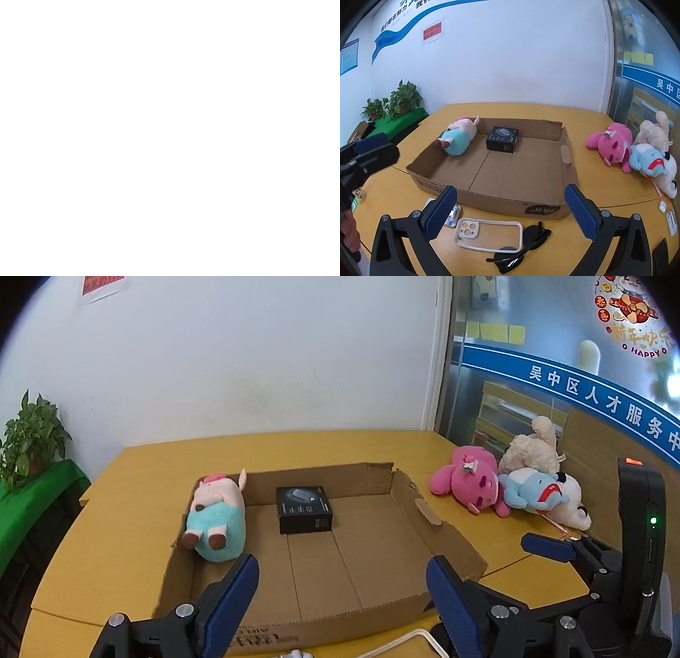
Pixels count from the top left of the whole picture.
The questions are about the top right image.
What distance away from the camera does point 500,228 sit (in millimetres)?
251

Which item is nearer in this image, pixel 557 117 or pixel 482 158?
pixel 482 158

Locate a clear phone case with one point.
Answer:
(488,235)

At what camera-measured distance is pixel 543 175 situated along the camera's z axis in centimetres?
36.9

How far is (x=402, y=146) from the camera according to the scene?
1.747 feet

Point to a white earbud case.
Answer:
[662,205]

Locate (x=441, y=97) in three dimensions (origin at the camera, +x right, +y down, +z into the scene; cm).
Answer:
(-63.9, -46.4, 102.5)

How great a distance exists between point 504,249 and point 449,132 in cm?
38.3

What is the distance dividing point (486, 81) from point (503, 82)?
0.426ft

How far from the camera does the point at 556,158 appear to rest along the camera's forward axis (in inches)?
16.76

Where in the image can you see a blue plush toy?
[648, 161]

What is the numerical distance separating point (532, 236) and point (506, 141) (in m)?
0.304

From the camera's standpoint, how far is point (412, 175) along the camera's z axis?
0.279 metres

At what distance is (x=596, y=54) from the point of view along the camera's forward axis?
1.888ft

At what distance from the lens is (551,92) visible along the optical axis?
2.767 ft

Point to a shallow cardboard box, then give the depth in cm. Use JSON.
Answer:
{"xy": [488, 200], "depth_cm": 23.9}

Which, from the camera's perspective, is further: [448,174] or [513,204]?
[448,174]

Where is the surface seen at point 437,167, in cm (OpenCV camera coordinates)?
(-25.0, 7.0, 39.9)

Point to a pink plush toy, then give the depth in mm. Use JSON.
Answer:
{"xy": [611, 146], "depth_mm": 348}

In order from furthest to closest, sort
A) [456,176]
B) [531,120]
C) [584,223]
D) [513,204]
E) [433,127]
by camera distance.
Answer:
[433,127]
[531,120]
[456,176]
[513,204]
[584,223]

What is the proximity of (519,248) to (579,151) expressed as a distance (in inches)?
15.96

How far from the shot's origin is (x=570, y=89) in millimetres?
794

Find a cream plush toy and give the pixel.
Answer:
(654, 131)
